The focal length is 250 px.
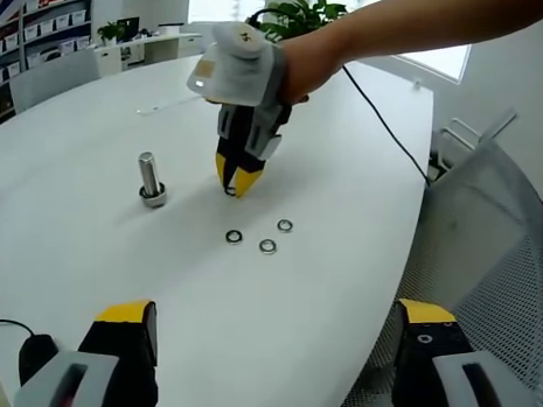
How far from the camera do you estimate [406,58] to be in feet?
6.517

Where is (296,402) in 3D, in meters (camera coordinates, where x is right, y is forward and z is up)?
(0.019, 0.143, -0.153)

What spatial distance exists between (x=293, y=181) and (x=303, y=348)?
23.0cm

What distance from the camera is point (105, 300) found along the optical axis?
0.180 meters

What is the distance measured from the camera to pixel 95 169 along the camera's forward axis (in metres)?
0.319

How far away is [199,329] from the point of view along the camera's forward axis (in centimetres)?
18.1

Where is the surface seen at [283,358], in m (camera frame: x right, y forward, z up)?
(0.010, 0.171, -0.126)

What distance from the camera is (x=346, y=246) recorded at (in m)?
0.272

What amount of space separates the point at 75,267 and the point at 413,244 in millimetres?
417

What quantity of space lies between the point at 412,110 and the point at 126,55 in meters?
4.094

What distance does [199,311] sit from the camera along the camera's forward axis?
193mm

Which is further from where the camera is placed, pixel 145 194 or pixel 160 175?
pixel 160 175

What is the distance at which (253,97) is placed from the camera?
200 millimetres

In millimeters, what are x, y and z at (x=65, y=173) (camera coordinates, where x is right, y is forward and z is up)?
(-342, 304, 48)

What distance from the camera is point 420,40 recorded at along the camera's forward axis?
187mm

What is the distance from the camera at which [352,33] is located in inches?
7.88

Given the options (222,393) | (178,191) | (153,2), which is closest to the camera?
(222,393)

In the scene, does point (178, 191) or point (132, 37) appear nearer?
point (178, 191)

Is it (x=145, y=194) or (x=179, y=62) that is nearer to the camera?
(x=145, y=194)

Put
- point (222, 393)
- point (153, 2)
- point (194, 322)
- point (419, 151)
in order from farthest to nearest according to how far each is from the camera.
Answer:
1. point (153, 2)
2. point (419, 151)
3. point (194, 322)
4. point (222, 393)

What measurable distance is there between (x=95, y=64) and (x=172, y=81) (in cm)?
45.7

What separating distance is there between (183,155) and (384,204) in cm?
31.9

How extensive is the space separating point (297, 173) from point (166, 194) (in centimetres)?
19.1
